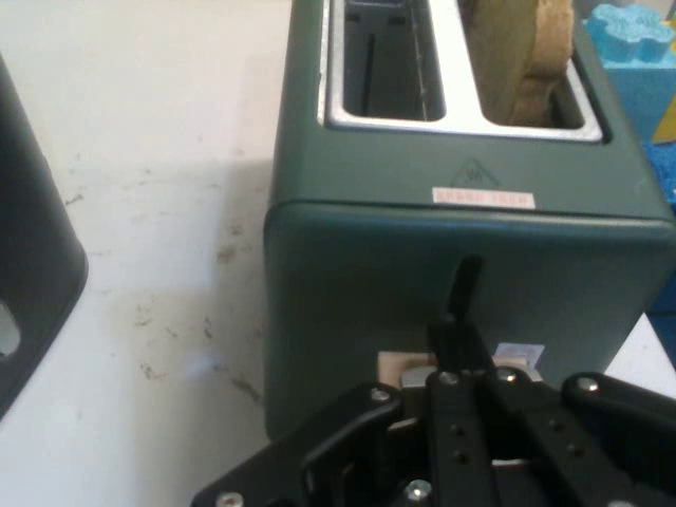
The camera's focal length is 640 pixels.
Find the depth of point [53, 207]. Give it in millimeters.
Approx. 307 mm.
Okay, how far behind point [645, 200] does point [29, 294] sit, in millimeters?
Approx. 104 mm.
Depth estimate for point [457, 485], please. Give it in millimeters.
Approx. 100 mm.
